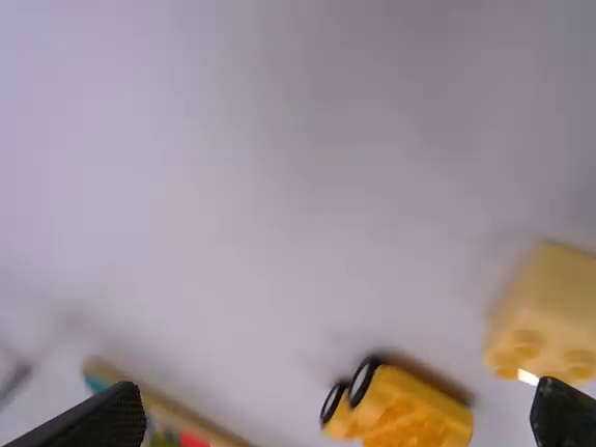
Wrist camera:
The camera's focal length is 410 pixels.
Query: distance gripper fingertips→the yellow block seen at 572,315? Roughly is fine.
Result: 0.07 meters in a straight line.
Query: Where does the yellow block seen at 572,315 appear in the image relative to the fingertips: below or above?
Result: In the image, the yellow block seen at 572,315 is above the fingertips.
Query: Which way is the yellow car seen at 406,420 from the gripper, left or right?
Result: I'd say right.
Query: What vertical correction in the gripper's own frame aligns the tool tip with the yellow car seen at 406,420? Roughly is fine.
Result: It's 0.09 meters down in the gripper's frame.
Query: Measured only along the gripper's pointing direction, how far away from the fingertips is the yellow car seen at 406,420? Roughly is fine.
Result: 0.07 meters ahead.
